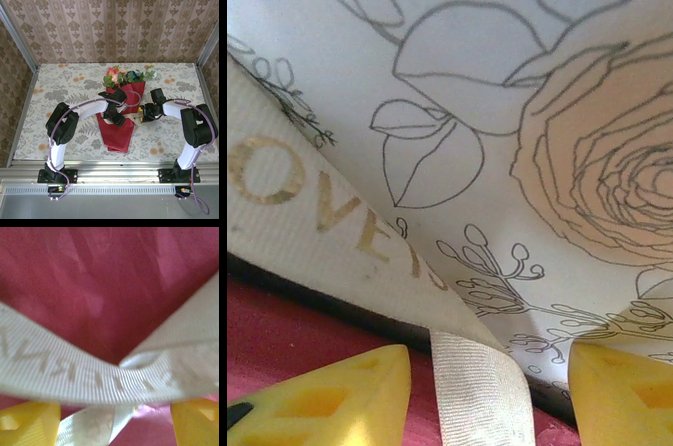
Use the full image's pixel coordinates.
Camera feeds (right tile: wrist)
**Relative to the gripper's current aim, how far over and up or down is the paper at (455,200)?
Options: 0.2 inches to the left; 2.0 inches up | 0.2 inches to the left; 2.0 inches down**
0.2 inches to the left; 2.0 inches up

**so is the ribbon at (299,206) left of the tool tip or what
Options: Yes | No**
Yes

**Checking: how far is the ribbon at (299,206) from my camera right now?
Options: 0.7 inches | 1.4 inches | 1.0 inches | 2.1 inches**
2.1 inches

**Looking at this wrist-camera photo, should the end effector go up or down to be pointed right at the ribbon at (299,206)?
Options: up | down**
up

